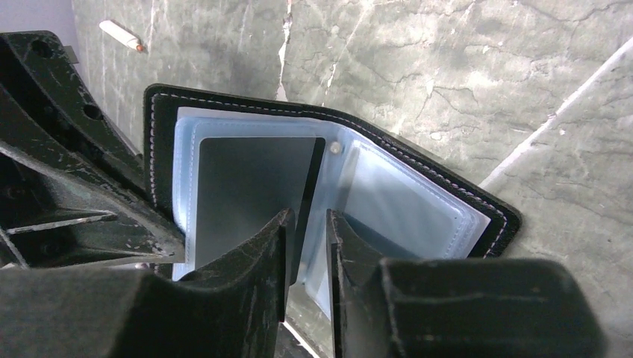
How far is the surface at (x=305, y=258) from where the picture was taken (cm)?
Answer: 17.8 cm.
What's the range from the camera to the surface at (x=404, y=253) (cm)?
Answer: 12.9 cm.
How far does the surface at (x=299, y=327) sit from the surface at (x=195, y=125) (cm)?
Answer: 15.1 cm.
